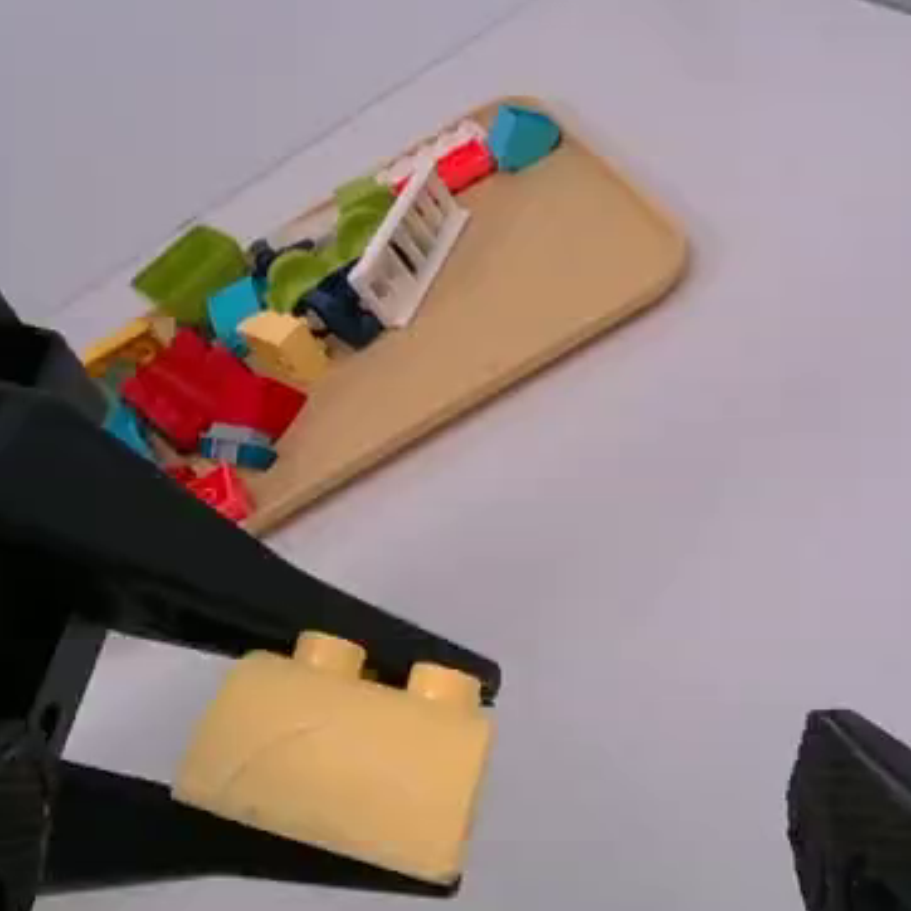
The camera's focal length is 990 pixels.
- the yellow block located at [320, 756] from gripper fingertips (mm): 27
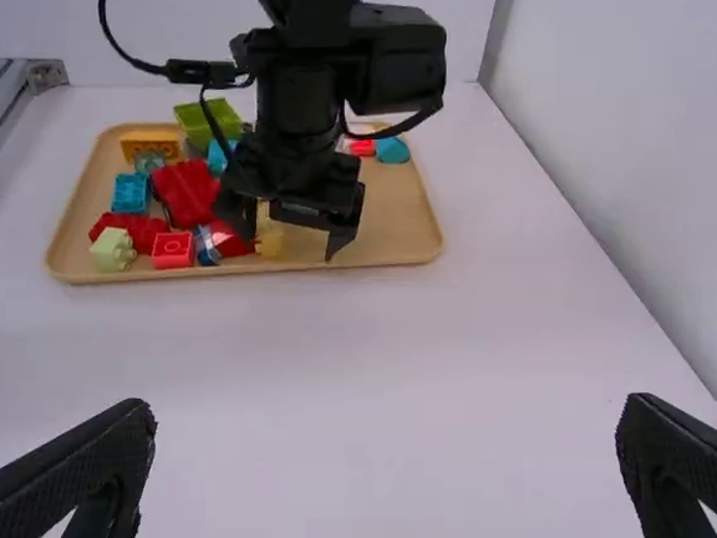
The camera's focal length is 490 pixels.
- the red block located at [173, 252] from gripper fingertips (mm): 400
